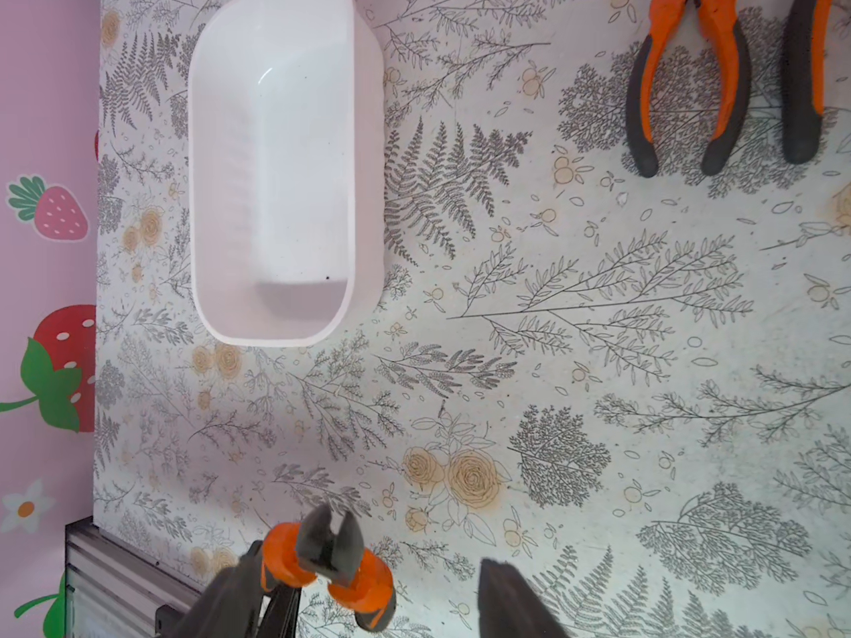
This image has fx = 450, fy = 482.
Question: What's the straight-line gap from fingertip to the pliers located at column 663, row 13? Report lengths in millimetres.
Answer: 306 millimeters

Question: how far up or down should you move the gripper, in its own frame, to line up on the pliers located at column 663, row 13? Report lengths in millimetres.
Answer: up by 125 millimeters

